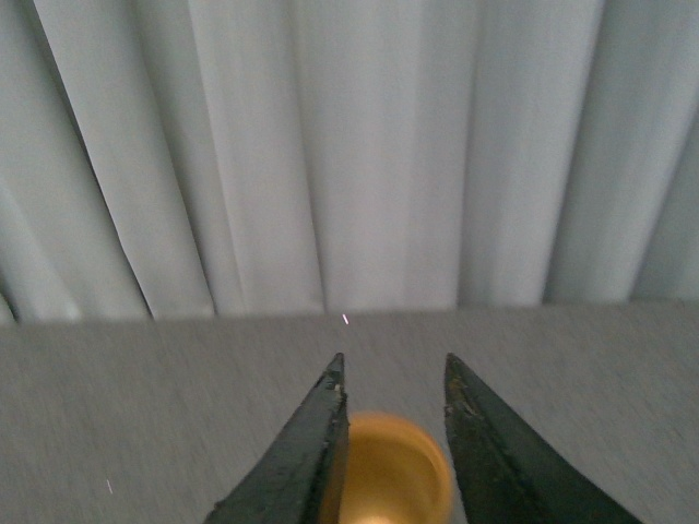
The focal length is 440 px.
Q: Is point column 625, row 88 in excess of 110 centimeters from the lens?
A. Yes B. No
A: B
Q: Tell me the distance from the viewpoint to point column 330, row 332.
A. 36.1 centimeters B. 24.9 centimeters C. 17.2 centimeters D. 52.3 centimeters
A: D
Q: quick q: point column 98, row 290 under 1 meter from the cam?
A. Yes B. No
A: A
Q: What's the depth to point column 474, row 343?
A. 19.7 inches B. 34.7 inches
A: A
